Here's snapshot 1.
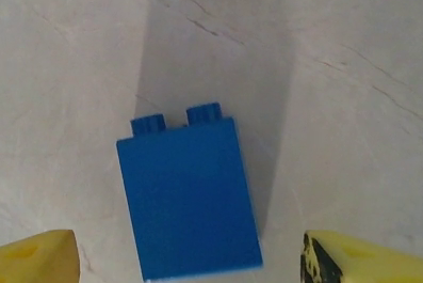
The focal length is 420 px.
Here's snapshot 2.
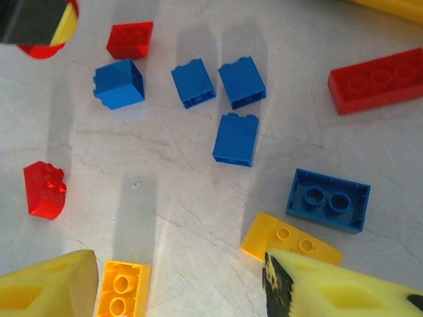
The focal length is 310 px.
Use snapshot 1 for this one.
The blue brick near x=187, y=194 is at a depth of 10.7 centimeters.
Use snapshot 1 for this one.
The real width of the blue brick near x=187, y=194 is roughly 3.2 centimeters.
